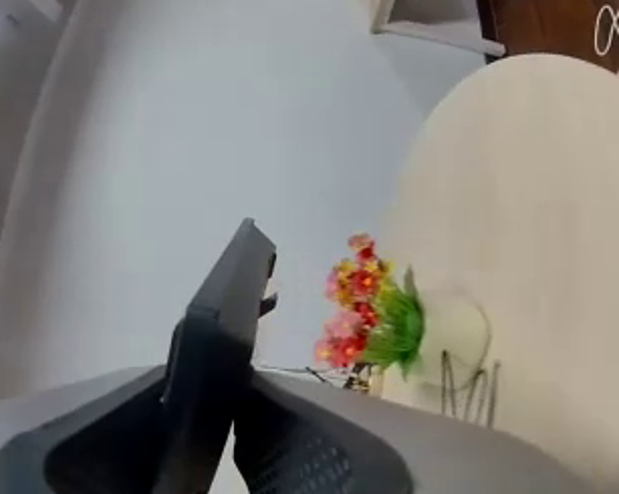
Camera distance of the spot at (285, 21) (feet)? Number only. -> 4.6
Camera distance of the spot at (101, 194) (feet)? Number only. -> 4.2
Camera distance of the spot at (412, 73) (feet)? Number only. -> 4.8
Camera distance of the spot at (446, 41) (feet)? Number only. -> 4.9
